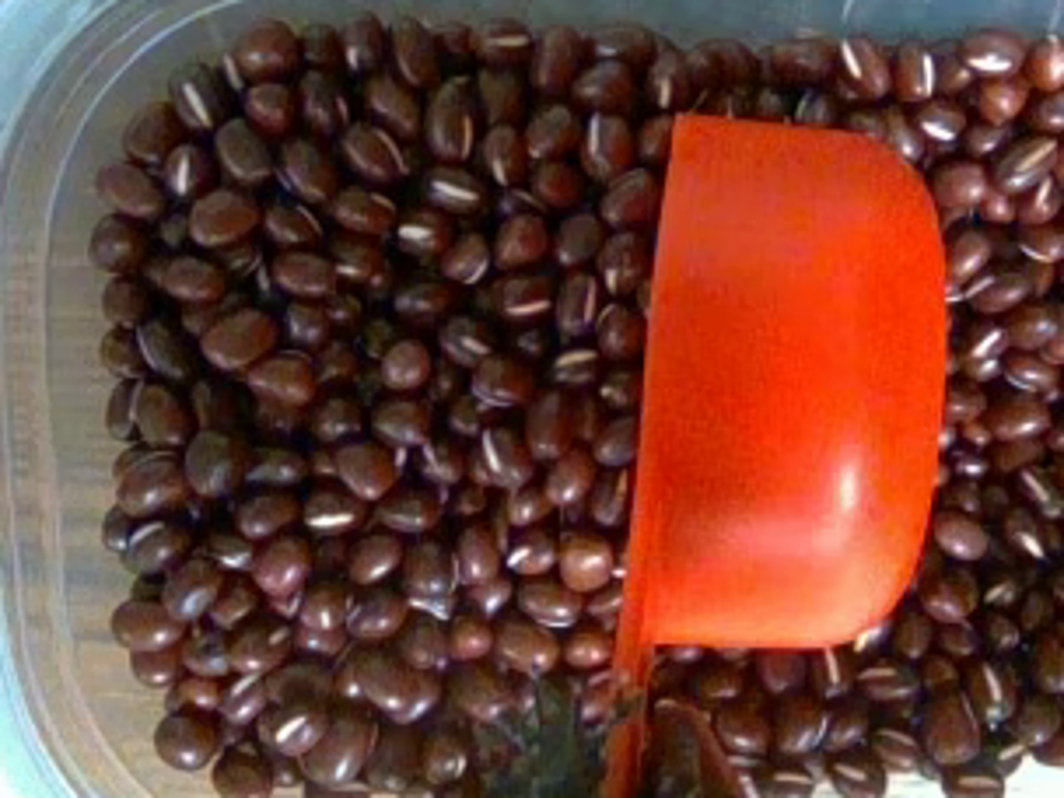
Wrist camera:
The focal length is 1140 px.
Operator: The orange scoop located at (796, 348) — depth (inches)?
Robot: It's 4.2 inches away.
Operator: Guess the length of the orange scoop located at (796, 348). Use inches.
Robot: Maybe 2.0 inches.
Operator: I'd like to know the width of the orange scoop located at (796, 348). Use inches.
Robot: 1.1 inches wide.
